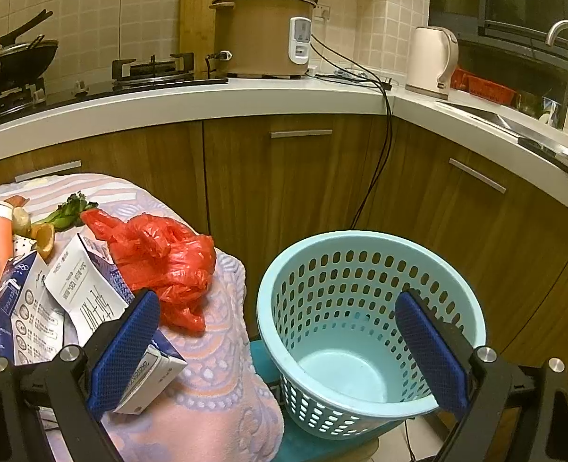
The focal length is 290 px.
**closer to camera: the spot at pixel (182, 201) or the teal stool located at (319, 450)?**
The teal stool located at (319, 450)

**what depth is the pale blue basket located at (461, 284) at
Use cm. No need to be exact.**
Approx. 32 cm

**Is it the case that the spot at pixel (338, 26) is closer to the camera than the spot at pixel (425, 387)? (yes/no)**
No

